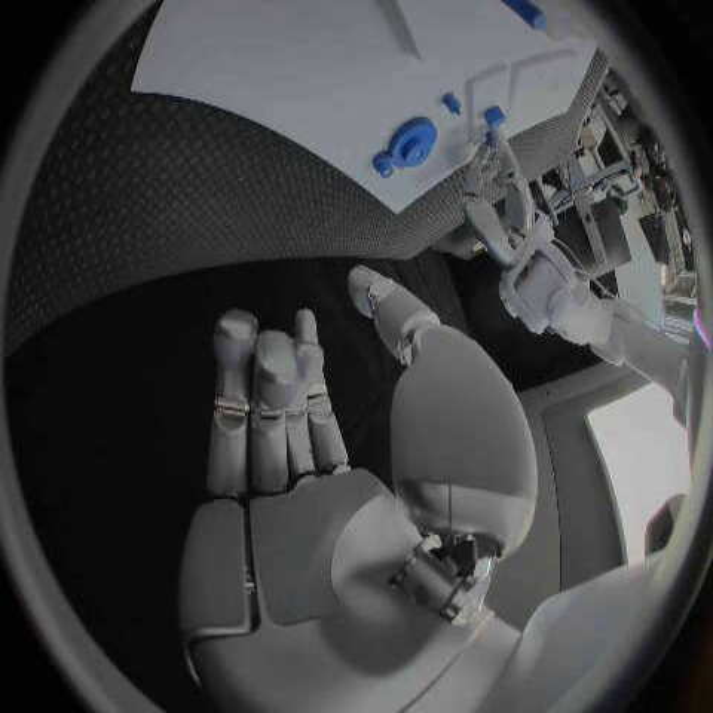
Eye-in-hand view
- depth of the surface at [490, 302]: 8 feet.
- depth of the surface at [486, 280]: 8 feet.
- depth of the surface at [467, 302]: 9 feet.
